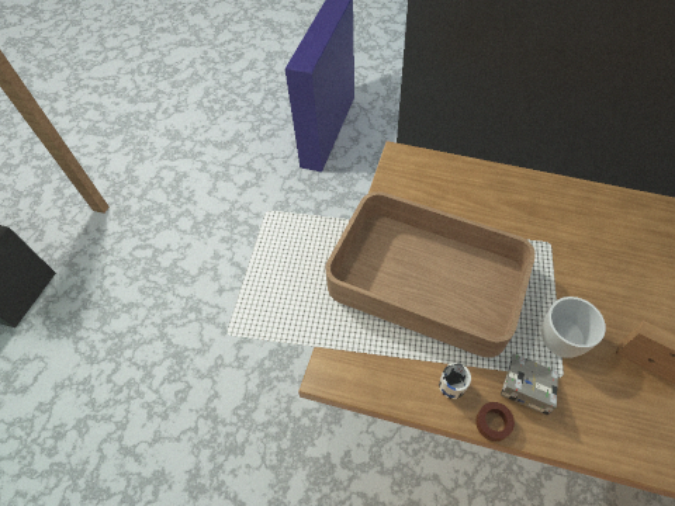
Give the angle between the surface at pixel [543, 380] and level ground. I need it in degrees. 28°
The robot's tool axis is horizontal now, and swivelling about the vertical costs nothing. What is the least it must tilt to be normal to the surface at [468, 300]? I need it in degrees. 90°
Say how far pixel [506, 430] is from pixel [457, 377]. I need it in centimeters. 11 cm
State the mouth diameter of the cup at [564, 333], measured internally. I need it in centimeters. 8 cm
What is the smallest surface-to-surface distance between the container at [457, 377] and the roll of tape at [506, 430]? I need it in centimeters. 3 cm
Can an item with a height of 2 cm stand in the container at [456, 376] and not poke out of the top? yes
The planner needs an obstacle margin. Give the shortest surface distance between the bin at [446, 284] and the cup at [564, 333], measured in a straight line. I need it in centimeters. 4 cm
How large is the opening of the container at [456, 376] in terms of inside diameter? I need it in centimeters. 4 cm
